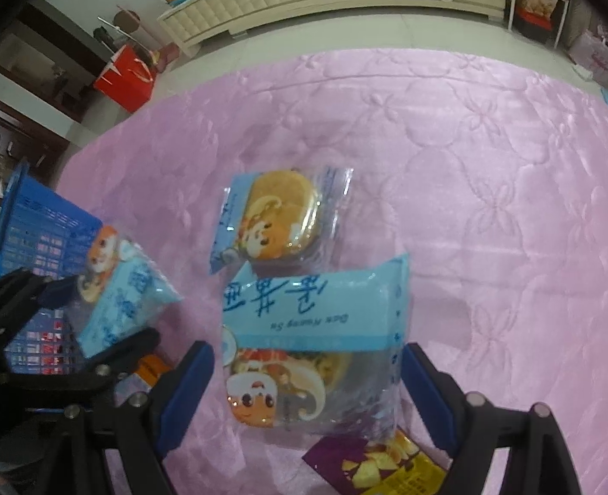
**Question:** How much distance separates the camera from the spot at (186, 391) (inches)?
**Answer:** 3.0 inches.

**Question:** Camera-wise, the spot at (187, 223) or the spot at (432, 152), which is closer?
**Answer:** The spot at (432, 152).

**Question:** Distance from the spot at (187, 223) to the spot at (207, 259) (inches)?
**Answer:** 1.4 inches.

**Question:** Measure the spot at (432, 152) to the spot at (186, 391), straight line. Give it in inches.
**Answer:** 6.5 inches.

